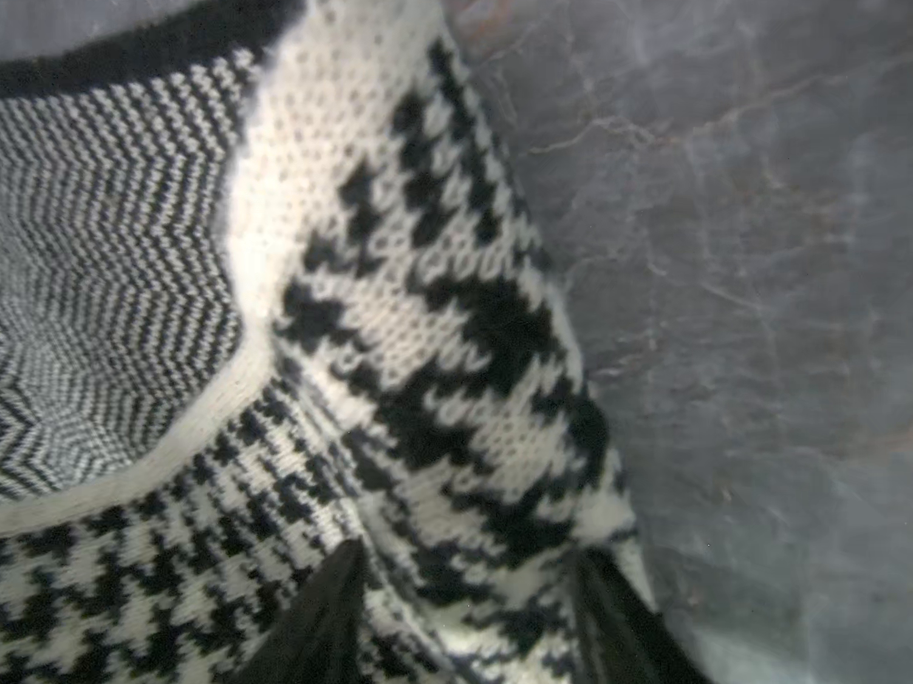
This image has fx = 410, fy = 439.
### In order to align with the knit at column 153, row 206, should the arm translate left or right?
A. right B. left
B

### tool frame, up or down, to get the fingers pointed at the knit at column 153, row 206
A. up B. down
A

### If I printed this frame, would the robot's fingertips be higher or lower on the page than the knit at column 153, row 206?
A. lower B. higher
A

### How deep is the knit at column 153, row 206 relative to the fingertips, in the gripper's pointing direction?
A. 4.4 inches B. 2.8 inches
B

